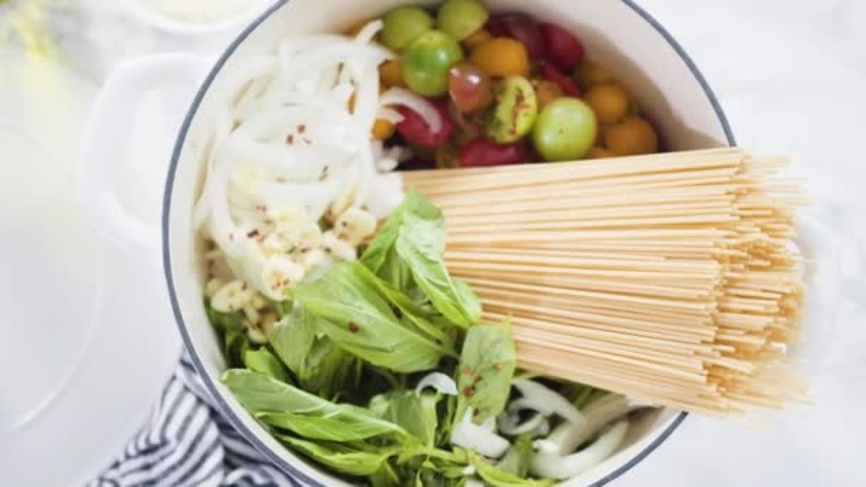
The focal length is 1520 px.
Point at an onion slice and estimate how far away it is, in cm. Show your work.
Position in the image: (580, 457)
Opposite edges: (533, 473), (627, 430)
Apparent size = sqrt((627 - 533)^2 + (473 - 430)^2) = 103 px
Physical size ≈ 5.1 cm
Distance from the camera = focal length * physical size / apparent size = 1520 * 5.1 / 103 = 75.3 cm
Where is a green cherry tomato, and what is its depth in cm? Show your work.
Position in the image: (564, 130)
Opposite edges: (541, 155), (587, 106)
Apparent size = sqrt((587 - 541)^2 + (155 - 106)^2) = 67 px
Physical size ≈ 3.5 cm
Distance from the camera = focal length * physical size / apparent size = 1520 * 3.5 / 67 = 79.4 cm
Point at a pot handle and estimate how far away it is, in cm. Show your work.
Position in the image: (120, 140)
Opposite edges: (98, 231), (151, 56)
Apparent size = sqrt((151 - 98)^2 + (231 - 56)^2) = 183 px
Physical size ≈ 8.8 cm
Distance from the camera = focal length * physical size / apparent size = 1520 * 8.8 / 183 = 73.1 cm
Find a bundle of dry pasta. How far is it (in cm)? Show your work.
Position in the image: (637, 271)
Opposite edges: (406, 185), (796, 316)
Apparent size = sqrt((796 - 406)^2 + (316 - 185)^2) = 411 px
Physical size ≈ 19.9 cm
Distance from the camera = focal length * physical size / apparent size = 1520 * 19.9 / 411 = 73.6 cm
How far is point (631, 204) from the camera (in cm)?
74.5
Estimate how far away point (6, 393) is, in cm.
84.5
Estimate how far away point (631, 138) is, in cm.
79.7
